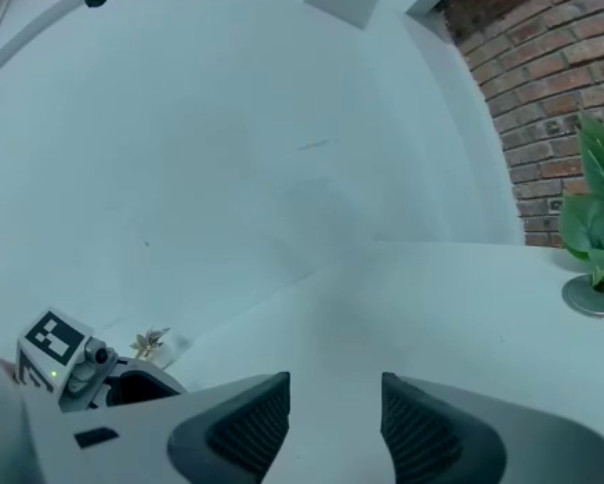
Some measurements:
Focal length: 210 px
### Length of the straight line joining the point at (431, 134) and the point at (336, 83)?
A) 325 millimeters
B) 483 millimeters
A) 325 millimeters

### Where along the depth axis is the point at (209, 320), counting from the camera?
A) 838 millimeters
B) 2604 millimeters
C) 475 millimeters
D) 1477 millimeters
C) 475 millimeters

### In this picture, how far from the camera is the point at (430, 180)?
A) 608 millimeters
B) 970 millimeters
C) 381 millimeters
A) 608 millimeters

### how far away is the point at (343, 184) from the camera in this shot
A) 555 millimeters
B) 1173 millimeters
A) 555 millimeters

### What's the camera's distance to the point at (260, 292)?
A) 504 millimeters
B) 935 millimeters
A) 504 millimeters

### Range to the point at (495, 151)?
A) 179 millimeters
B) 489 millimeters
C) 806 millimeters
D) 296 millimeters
B) 489 millimeters

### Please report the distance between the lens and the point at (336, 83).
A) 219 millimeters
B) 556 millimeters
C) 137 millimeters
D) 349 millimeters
B) 556 millimeters

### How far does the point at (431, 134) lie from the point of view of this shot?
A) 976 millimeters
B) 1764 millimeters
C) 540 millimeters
C) 540 millimeters

